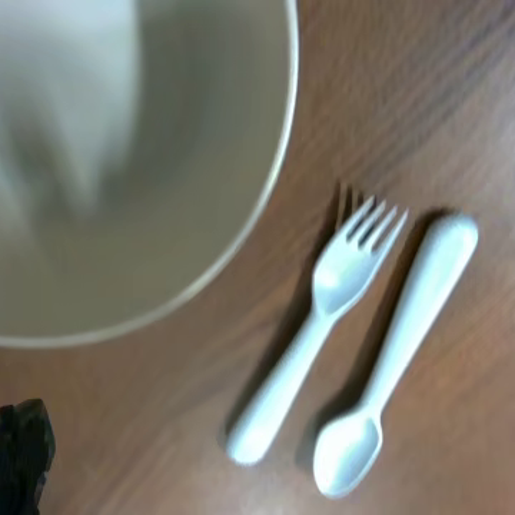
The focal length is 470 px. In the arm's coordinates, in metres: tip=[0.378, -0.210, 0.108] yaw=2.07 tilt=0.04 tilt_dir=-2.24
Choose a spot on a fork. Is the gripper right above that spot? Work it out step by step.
Fork: at (352, 258)
Going straight down, the gripper lands at: (281, 234)
Gap right in the image ~ 0.031 m
Gap up in the image ~ -0.009 m
Image right, in the arm's axes = (cos(yaw), sin(yaw)) = (cos(2.07), sin(2.07)) = (-0.479, 0.878)
Image up, in the arm's axes = (-sin(yaw), cos(yaw)) = (-0.878, -0.479)
Move = gap right * image right + gap up * image up = 0.031 * (-0.479, 0.878) + (-0.009) * (-0.878, -0.479) = (-0.007, 0.032) m
New position = tip + move = (0.378, -0.210) + (-0.007, 0.032) = (0.371, -0.178) m
Distance to move = sqrt((-0.007)**2 + 0.032**2) = 0.033 m
Lined up (within 0.02 m)? 0.033 >= 0.02, so no
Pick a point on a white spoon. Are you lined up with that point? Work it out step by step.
White spoon: at (348, 444)
Going straight down, the gripper lands at: (281, 234)
Gap right in the image ~ 0.035 m
Gap up in the image ~ -0.113 m
Image right, in the arm's axes = (cos(yaw), sin(yaw)) = (cos(2.07), sin(2.07)) = (-0.479, 0.878)
Image up, in the arm's axes = (-sin(yaw), cos(yaw)) = (-0.878, -0.479)
Move = gap right * image right + gap up * image up = 0.035 * (-0.479, 0.878) + (-0.113) * (-0.878, -0.479) = (0.082, 0.085) m
New position = tip + move = (0.378, -0.210) + (0.082, 0.085) = (0.460, -0.125) m
Distance to move = sqrt(0.082**2 + 0.085**2) = 0.118 m
Lined up (within 0.02 m)? 0.118 >= 0.02, so no
